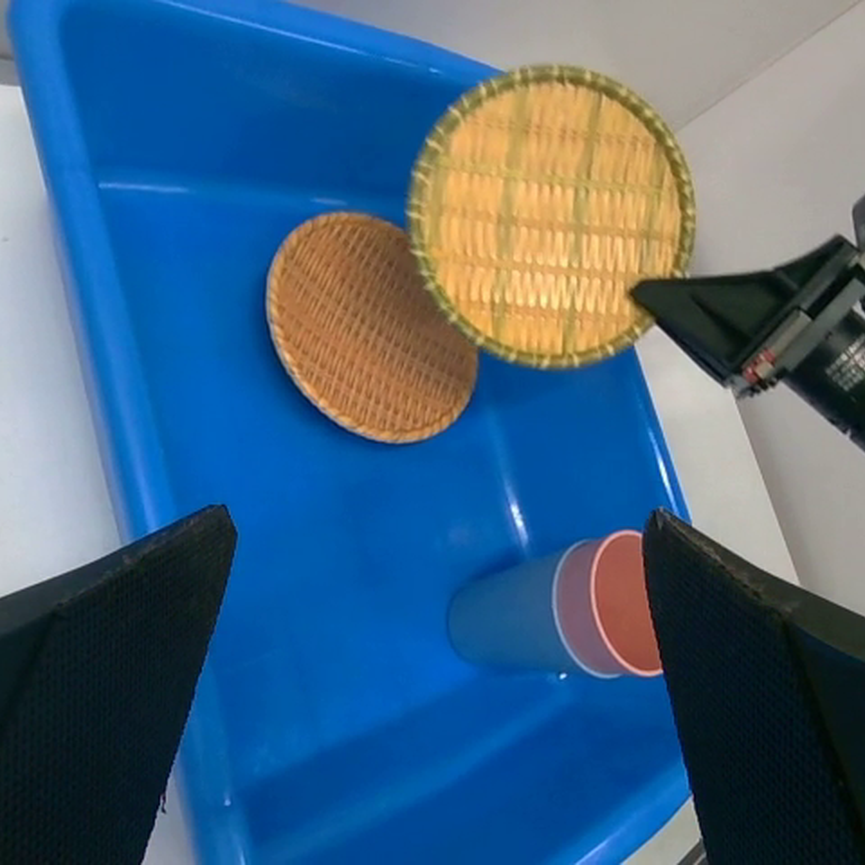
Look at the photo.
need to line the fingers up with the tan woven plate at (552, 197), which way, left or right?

Right, as far as I can tell.

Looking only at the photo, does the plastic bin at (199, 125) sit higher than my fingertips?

Yes.

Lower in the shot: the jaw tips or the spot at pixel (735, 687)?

In the shot, the spot at pixel (735, 687) appears lower than the jaw tips.

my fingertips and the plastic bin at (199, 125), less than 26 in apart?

Yes

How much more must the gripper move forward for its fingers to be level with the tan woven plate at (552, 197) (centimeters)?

Around 30.3 cm forward.

